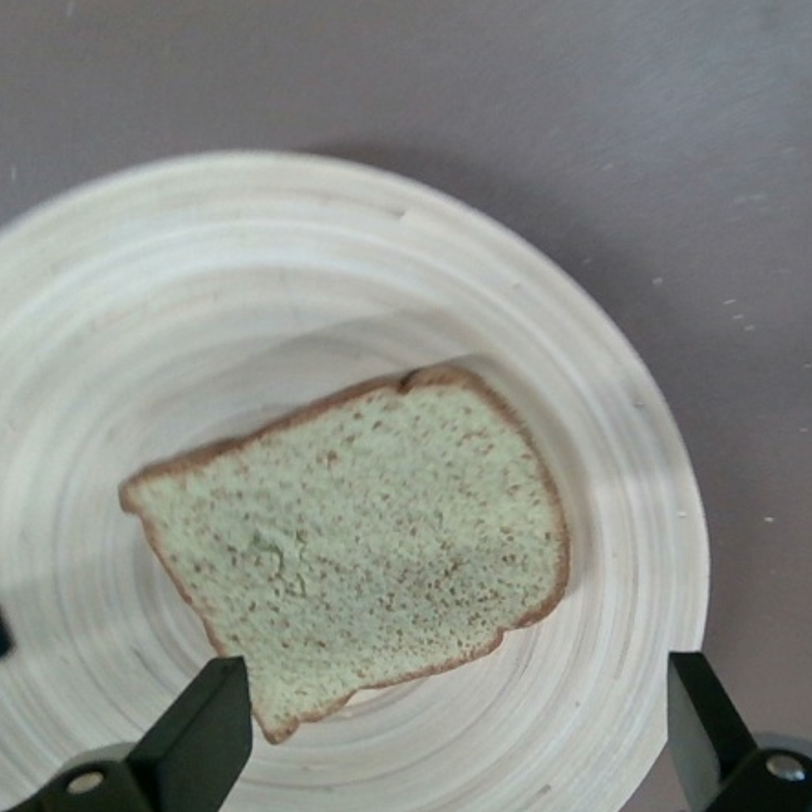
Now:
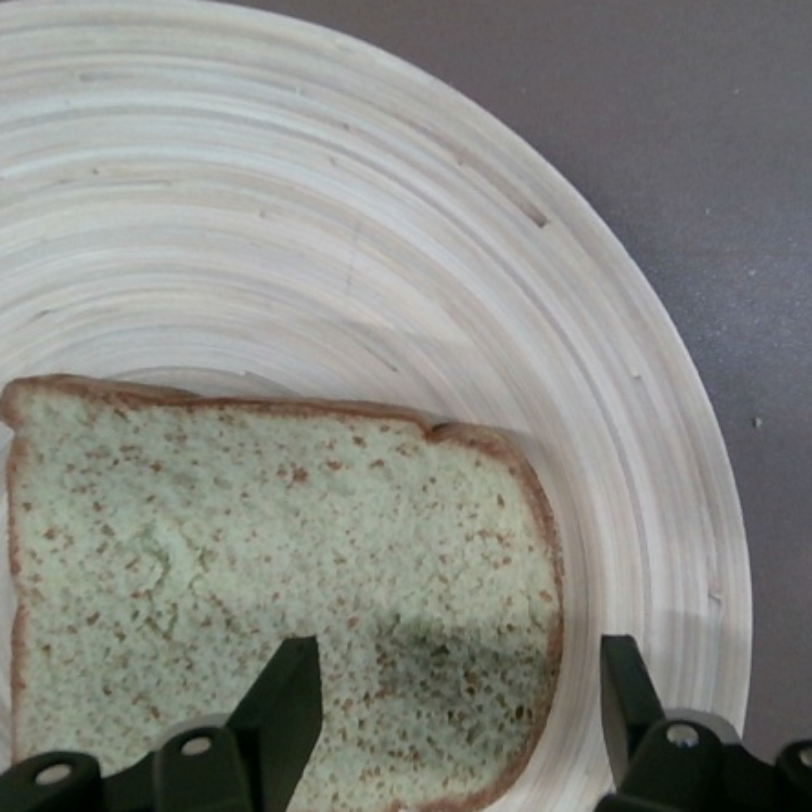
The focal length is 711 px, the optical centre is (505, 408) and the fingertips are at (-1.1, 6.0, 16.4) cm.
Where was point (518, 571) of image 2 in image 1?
[501, 449]
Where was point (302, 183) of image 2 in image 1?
[230, 264]
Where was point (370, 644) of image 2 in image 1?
[432, 540]
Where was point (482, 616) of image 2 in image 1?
[493, 488]
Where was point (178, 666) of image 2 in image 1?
[320, 610]
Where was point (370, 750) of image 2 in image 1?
[466, 604]
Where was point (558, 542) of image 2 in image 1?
[518, 417]
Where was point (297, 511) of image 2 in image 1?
[342, 479]
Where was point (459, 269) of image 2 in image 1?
[364, 268]
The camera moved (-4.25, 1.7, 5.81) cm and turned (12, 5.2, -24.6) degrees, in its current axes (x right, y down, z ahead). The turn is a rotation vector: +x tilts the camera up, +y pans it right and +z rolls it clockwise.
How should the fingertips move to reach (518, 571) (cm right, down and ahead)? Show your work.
In image 1: (501, 449)
Lens distortion: small
Without the rotation = (501, 449) rotated by (-12, -5.2, 24.6) degrees = (387, 579)
Shift in x = 387 - 518 = -131 px
Pixels from centre = 387 - 505 = -118 px
Depth = (focal length · move right - pixels from centre · move ahead) / shift = (711 · (-4.25) - (-118) · 5.81) / (-131) = (-3021.75 - (-685.58)) / (-131) = -2336.17 / (-131) = 17.8 cm
Right of the camera = (x - centre x) · depth / focal length = (518 - 505) · 17.8 / 711 = 0.3 cm
Down from the camera = (y - centre y) · depth / focal length = (571 - 408) · 17.8 / 711 = 4.1 cm
Offset = (right, down, depth) - fingertips = (0.3, 4.1, 17.8) - (-1.1, 6.0, 16.4) = (1.4, -1.9, 1.4) cm
Between the fingers? no
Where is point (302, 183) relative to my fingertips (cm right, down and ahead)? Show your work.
In image 1: (230, 264)
Lens distortion: small
Without the rotation = (230, 264) rotated by (-12, -5.2, 24.6) degrees = (221, 294)
Shift in y = 294 - 183 = 111 px
Pixels from centre = 294 - 408 = -114 px
Depth = (focal length · move down - pixels from centre · move ahead) / shift = (711 · 1.7 - (-114) · 5.81) / 111 = (1208.7 - (-662.34)) / 111 = 1871.04 / 111 = 16.9 cm
Right of the camera = (x - centre x) · depth / focal length = (302 - 505) · 16.9 / 711 = -4.8 cm
Down from the camera = (y - centre y) · depth / focal length = (183 - 408) · 16.9 / 711 = -5.3 cm
Offset = (right, down, depth) - fingertips = (-4.8, -5.3, 16.9) - (-1.1, 6.0, 16.4) = (-3.7, -11.3, 0.5) cm
Between the fingers? no
